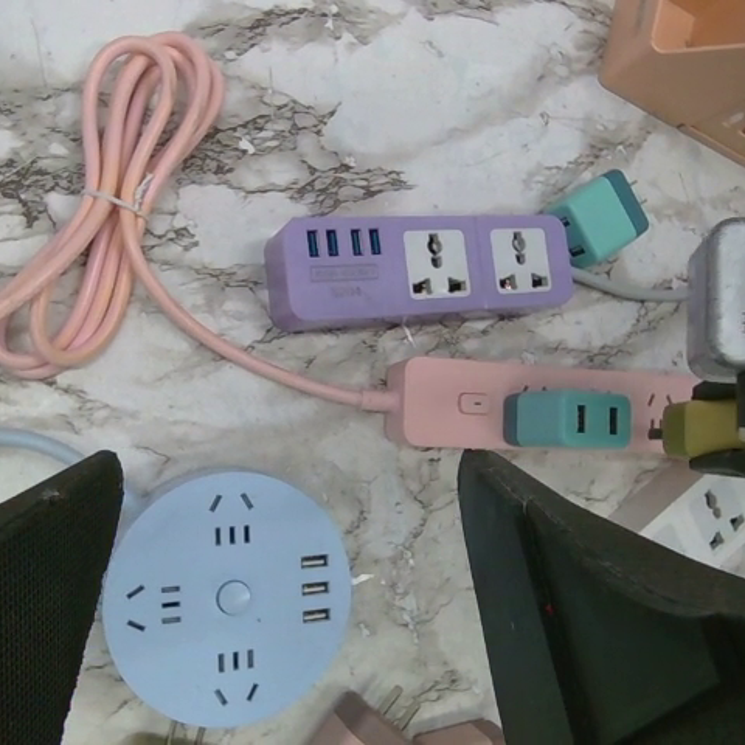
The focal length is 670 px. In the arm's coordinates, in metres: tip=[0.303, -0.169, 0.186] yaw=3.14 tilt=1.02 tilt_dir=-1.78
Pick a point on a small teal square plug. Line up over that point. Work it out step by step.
Small teal square plug: pixel (551, 418)
Spot straight below the gripper: (182, 461)
Offset right in the picture: about 0.155 m
Offset up in the picture: about 0.018 m
Picture right, in the arm's axes = (cos(yaw), sin(yaw)) = (cos(3.14), sin(3.14)) = (-1.000, 0.002)
Picture up, in the arm's axes = (-sin(yaw), cos(yaw)) = (-0.002, -1.000)
Move = offset right * picture right + offset up * picture up = 0.155 * (-1.000, 0.002) + 0.018 * (-0.002, -1.000) = (-0.155, -0.018) m
Goal = tip + move = (0.303, -0.169) + (-0.155, -0.018) = (0.148, -0.187) m
Length of the move = sqrt((-0.155)^2 + (-0.018)^2) = 0.156 m
Lined up before the move (within 0.02 m)? 0.156 >= 0.02, so no
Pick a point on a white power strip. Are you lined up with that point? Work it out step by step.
White power strip: pixel (693, 511)
Spot straight below the gripper: (182, 461)
Offset right in the picture: about 0.276 m
Offset up in the picture: about -0.030 m
Picture right, in the arm's axes = (cos(yaw), sin(yaw)) = (cos(3.14), sin(3.14)) = (-1.000, 0.002)
Picture up, in the arm's axes = (-sin(yaw), cos(yaw)) = (-0.002, -1.000)
Move = offset right * picture right + offset up * picture up = 0.276 * (-1.000, 0.002) + (-0.030) * (-0.002, -1.000) = (-0.276, 0.031) m
Goal = tip + move = (0.303, -0.169) + (-0.276, 0.031) = (0.027, -0.138) m
Length of the move = sqrt((-0.276)^2 + 0.031^2) = 0.278 m
Lined up (within 0.02 m)? 0.278 >= 0.02, so no
